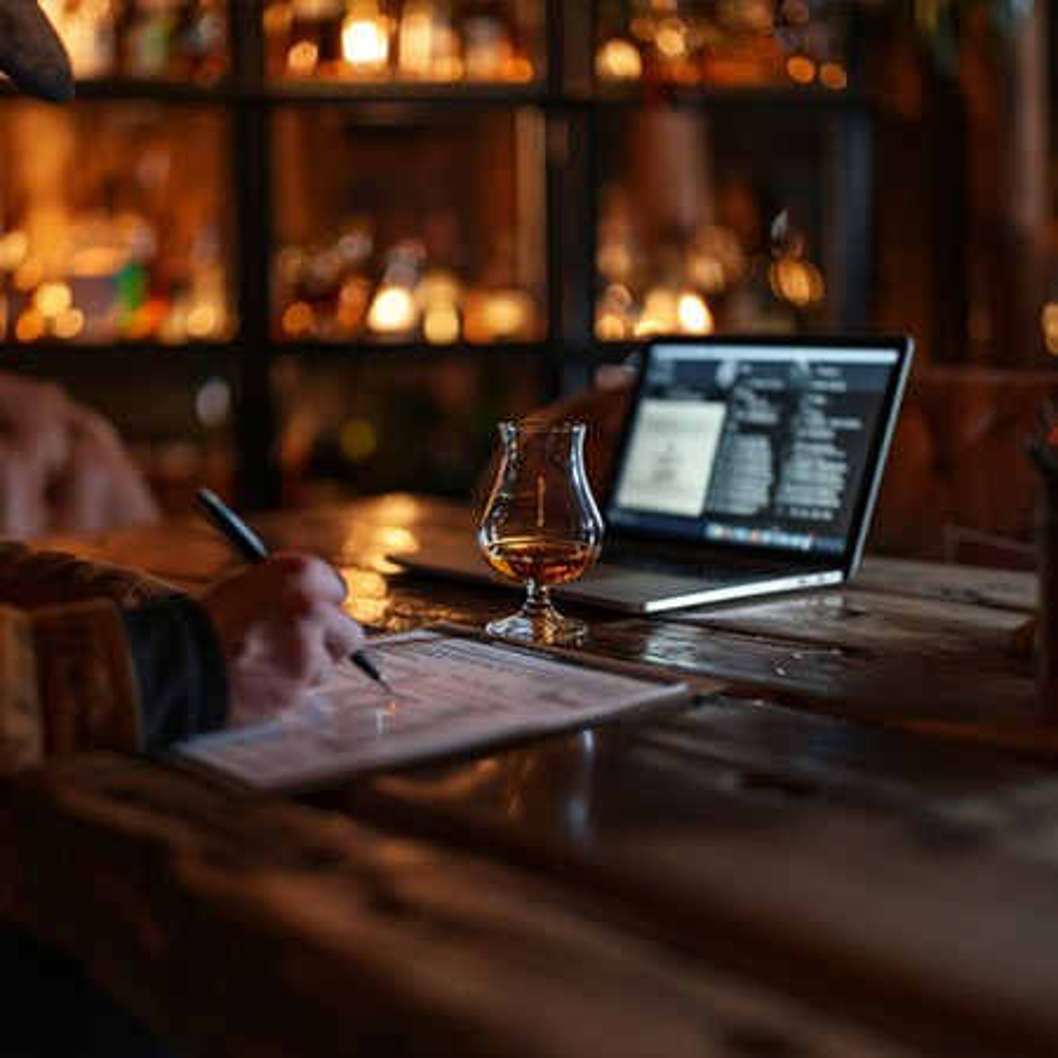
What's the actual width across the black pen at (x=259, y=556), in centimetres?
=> 1.1 cm
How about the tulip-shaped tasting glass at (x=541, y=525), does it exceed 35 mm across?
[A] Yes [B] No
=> A
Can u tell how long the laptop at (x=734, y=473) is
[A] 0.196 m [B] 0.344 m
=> B
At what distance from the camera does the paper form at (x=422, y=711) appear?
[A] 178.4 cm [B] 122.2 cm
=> B
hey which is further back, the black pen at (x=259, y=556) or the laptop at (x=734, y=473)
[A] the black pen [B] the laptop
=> B
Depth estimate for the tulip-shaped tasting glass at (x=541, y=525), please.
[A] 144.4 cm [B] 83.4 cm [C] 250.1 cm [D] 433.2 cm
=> A
